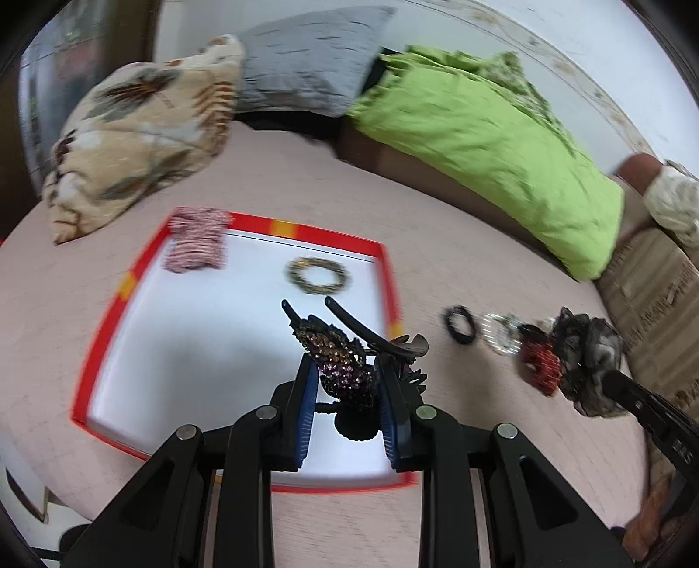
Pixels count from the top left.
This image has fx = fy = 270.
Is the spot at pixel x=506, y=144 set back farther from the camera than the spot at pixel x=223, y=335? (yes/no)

Yes.

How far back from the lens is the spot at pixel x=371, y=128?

17.7 in.

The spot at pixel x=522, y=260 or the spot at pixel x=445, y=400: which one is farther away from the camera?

The spot at pixel x=522, y=260.

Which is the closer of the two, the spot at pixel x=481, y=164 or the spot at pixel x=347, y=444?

The spot at pixel x=347, y=444.

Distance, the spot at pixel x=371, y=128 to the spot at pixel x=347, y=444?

20.1 in.

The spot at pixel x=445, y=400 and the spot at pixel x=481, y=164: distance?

17.2 in.

